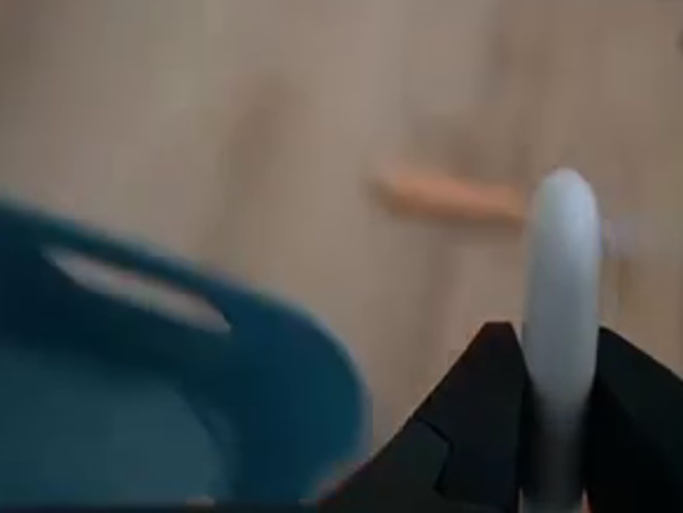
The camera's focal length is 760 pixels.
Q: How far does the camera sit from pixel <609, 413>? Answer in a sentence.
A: Pixel <609, 413> lies at roughly 7.8 centimeters from the camera.
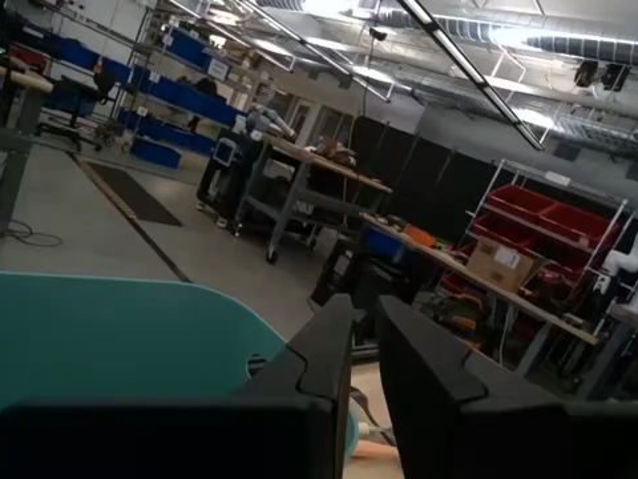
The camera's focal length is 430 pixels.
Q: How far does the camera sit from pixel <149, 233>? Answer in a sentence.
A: Pixel <149, 233> lies at roughly 333.8 centimeters from the camera.
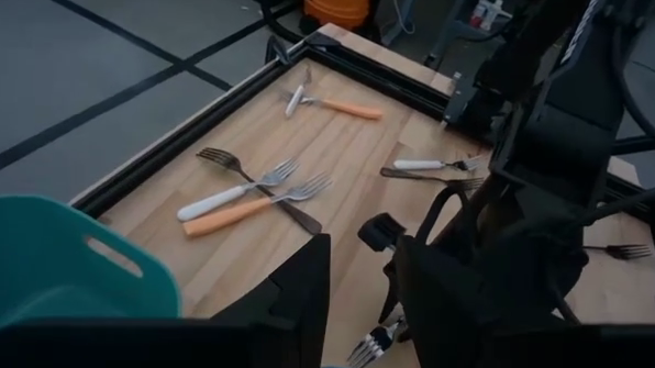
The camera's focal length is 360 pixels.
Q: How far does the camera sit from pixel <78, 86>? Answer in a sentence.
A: Pixel <78, 86> lies at roughly 177.6 centimeters from the camera.
